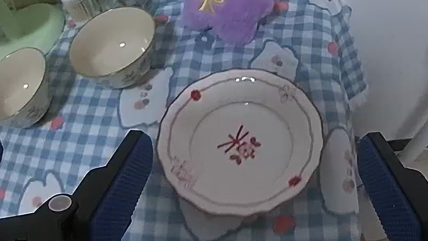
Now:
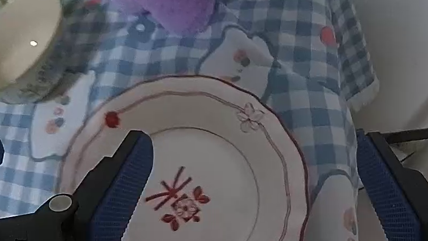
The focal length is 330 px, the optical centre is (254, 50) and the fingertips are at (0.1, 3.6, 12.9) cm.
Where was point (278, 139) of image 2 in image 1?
[305, 105]
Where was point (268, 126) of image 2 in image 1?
[299, 98]
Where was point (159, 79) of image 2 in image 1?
[226, 70]
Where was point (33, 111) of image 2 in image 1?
[119, 95]
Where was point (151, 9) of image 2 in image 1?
[215, 27]
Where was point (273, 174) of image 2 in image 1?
[302, 125]
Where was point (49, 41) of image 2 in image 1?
[150, 43]
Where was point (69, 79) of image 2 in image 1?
[151, 73]
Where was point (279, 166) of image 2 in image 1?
[306, 121]
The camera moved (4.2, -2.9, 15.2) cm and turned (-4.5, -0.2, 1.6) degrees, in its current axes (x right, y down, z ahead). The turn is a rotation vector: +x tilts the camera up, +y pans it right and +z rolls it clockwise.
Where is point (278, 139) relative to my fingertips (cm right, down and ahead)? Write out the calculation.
In image 1: (305, 105)
Lens distortion: small
Corrected for the turn = (305, 105) rotated by (4.5, 0.2, -1.6) degrees = (307, 77)
Parallax in y = 77 − 139 = -62 px
Pixels from centre = 77 − 50 = 27 px
Depth = (focal length × move down − pixels from centre × move ahead) ÷ parallax = (330 × (-2.9) − 27 × 15.2) ÷ (-62) = (-957 − 410.4) ÷ (-62) = -1367.4 ÷ (-62) = 22.1 cm
Right of the camera ≈ 1.7 cm
Down from the camera ≈ 6.1 cm
From the fingertips = (right, down, depth) − fingertips = (1.7, 6.1, 22.1) − (0.1, 3.6, 12.9) = (1.6, 2.5, 9.2) cm
Between the fingers? no
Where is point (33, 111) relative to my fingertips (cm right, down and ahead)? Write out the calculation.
In image 1: (119, 95)
Lens distortion: too large to triangulate
Estimated depth ≈ 27.4 cm
Right of the camera ≈ -22.3 cm
Down from the camera ≈ 6.1 cm
From the fingertips = (right, down, depth) − fingertips = (-22.3, 6.1, 27.4) − (0.1, 3.6, 12.9) = (-22.4, 2.5, 14.5) cm
Between the fingers? no
